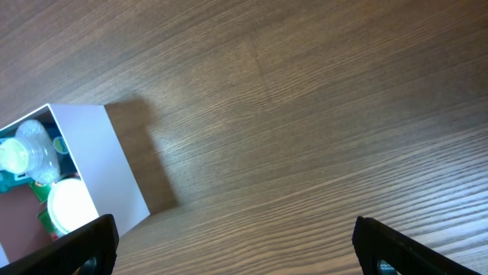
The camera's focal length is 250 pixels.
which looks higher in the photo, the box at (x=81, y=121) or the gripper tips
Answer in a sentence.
The box at (x=81, y=121) is higher in the photo.

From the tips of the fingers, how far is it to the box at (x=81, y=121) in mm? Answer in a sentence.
Distance from the claw tips to the box at (x=81, y=121) is estimated at 334 mm.

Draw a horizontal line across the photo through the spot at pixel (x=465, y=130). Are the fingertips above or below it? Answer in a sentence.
In the photo, the fingertips are below the spot at pixel (x=465, y=130).

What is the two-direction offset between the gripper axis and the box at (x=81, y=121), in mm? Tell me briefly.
Move 222 mm to the left and 50 mm down.

